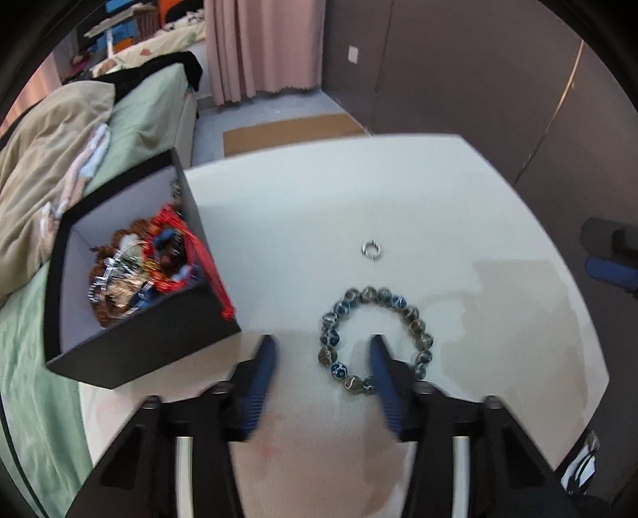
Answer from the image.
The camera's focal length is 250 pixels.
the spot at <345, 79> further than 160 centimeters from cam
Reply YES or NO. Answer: NO
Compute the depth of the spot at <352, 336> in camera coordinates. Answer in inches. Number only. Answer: 5.2
